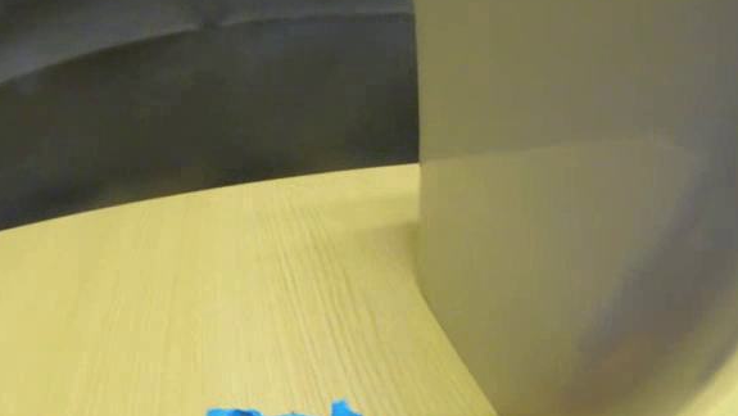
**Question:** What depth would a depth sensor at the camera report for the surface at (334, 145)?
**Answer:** 500 millimeters.

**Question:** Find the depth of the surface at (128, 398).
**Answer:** 155 millimeters.

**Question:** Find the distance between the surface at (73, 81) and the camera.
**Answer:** 346 millimeters.

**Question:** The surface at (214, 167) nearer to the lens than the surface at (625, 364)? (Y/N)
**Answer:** N.

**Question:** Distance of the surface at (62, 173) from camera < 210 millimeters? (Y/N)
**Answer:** N.

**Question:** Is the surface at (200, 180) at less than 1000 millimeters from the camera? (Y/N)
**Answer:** Y.

